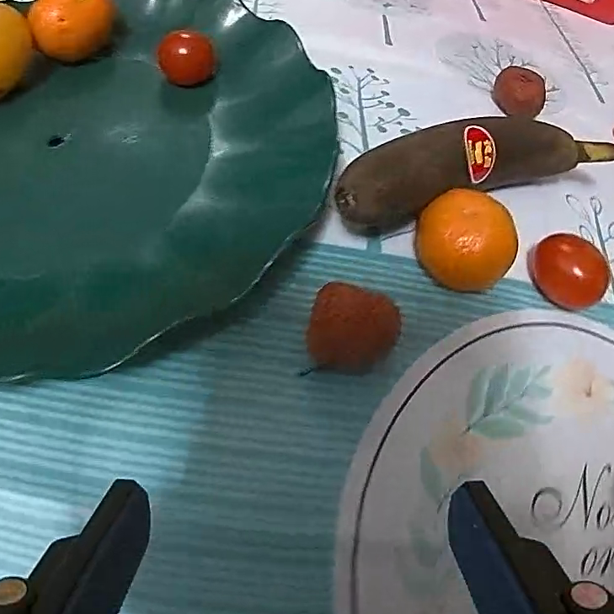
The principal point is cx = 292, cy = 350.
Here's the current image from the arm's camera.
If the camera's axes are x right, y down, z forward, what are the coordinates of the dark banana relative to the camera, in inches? [2.6, -2.9, 7.5]
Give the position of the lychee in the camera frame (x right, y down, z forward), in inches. [0.7, -0.4, 6.3]
